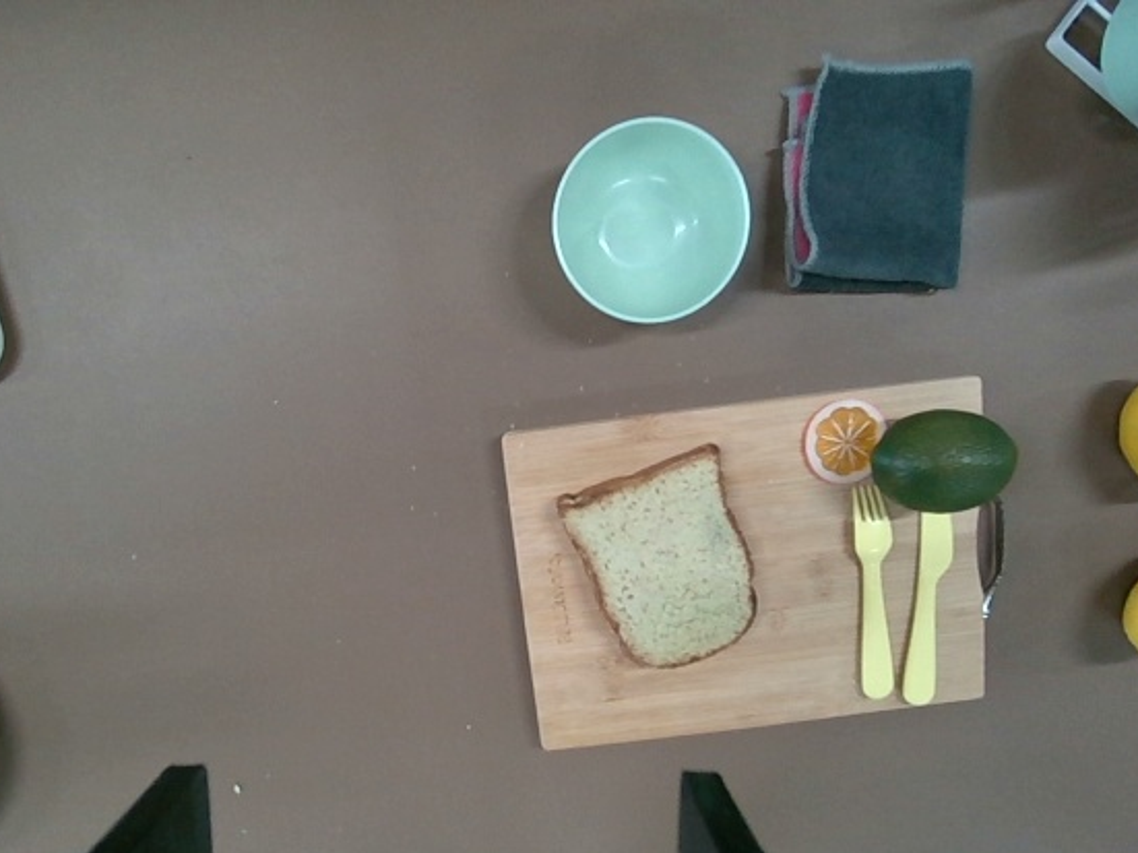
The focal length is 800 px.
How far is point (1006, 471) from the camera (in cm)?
49.0
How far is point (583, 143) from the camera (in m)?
0.523
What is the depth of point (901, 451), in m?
0.504
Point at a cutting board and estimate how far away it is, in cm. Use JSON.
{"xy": [792, 670], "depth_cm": 57.8}
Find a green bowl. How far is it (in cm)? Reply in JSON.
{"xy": [653, 215], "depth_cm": 51.9}
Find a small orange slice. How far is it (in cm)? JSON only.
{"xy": [841, 434], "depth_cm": 54.0}
